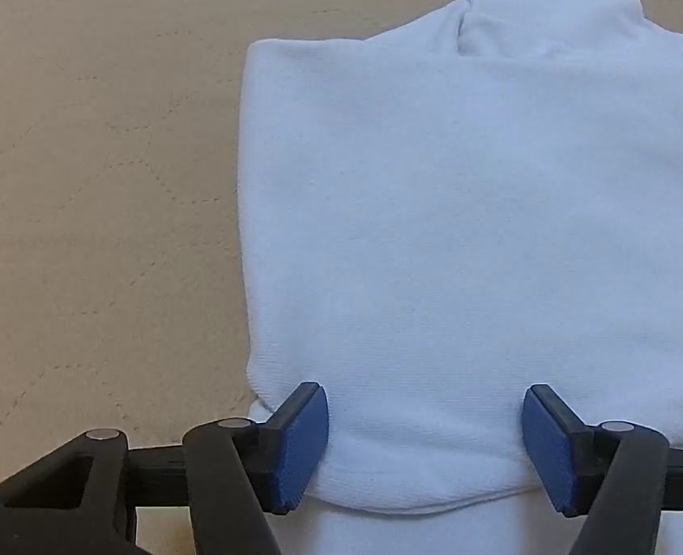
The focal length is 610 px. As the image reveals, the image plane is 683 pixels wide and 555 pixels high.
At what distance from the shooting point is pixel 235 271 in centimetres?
22.9

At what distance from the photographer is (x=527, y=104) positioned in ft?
0.67

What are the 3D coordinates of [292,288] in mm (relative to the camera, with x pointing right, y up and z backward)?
(-15, -3, -186)

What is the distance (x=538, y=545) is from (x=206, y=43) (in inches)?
11.28

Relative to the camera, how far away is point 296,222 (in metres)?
0.20

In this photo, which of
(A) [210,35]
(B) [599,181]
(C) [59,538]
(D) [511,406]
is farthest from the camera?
(A) [210,35]

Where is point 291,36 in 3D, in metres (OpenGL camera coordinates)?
(-0.029, 0.124, -0.297)

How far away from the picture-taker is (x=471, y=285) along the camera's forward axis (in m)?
0.18

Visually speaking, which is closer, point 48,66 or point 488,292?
point 488,292

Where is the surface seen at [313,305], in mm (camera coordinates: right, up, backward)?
(-9, -9, -183)

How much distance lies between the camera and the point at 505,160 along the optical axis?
0.20 m

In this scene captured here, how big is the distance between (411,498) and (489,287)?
67mm

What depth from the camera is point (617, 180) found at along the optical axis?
0.643ft

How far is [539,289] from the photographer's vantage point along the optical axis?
0.581 ft

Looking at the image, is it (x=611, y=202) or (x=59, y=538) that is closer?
(x=59, y=538)

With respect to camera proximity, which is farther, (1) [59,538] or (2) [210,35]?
(2) [210,35]

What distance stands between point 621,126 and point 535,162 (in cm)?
4.5

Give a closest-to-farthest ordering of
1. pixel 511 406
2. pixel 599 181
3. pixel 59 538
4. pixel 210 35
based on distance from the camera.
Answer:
pixel 59 538
pixel 511 406
pixel 599 181
pixel 210 35

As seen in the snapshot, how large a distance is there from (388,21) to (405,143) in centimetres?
12.2

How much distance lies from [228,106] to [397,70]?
9.5 cm

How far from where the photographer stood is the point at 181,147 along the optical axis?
268 millimetres

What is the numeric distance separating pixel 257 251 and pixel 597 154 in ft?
0.41

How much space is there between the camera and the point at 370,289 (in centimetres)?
18.4
